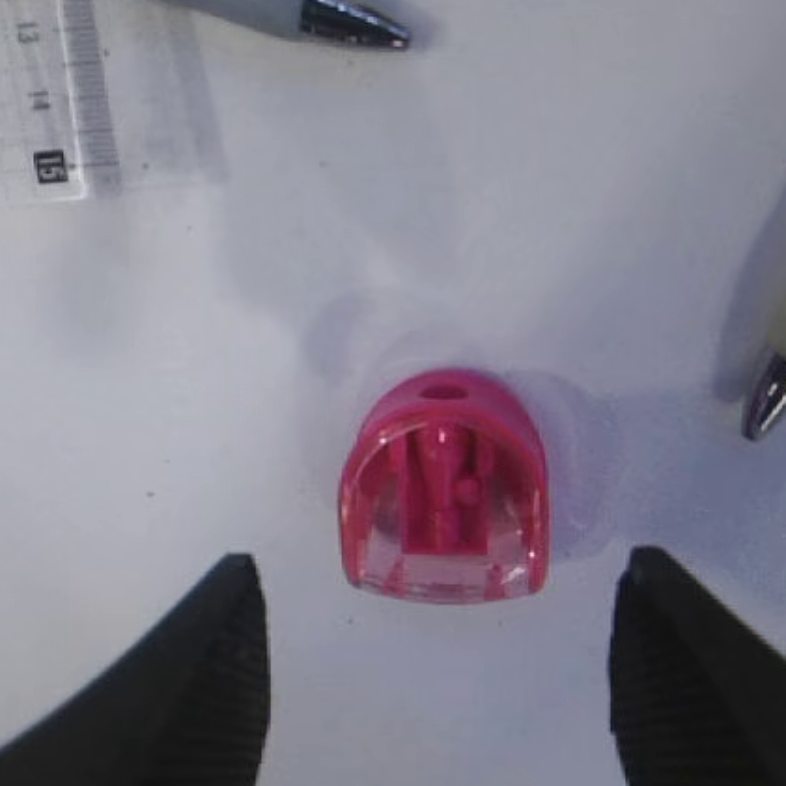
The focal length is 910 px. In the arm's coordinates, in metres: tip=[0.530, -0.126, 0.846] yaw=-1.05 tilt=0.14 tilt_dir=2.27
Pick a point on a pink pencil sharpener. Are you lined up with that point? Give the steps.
Pink pencil sharpener: at (443, 486)
Going straight down, the gripper lands at: (457, 449)
Gap right in the image ≈ -0.002 m
Gap up in the image ≈ -0.008 m
Image right, in the arm's axes = (cos(yaw), sin(yaw)) = (cos(-1.05), sin(-1.05)) = (0.498, -0.867)
Image up, in the arm's axes = (-sin(yaw), cos(yaw)) = (0.867, 0.498)
Move = gap right × image right + gap up × image up = -0.002 × (0.498, -0.867) + (-0.008) × (0.867, 0.498) = (-0.008, -0.002) m
Goal = tip + move = (0.530, -0.126) + (-0.008, -0.002) = (0.522, -0.128) m
Length of the move = √((-0.008)² + (-0.002)²) = 0.008 m
Lined up (within 0.02 m)? 0.008 < 0.02, so yes
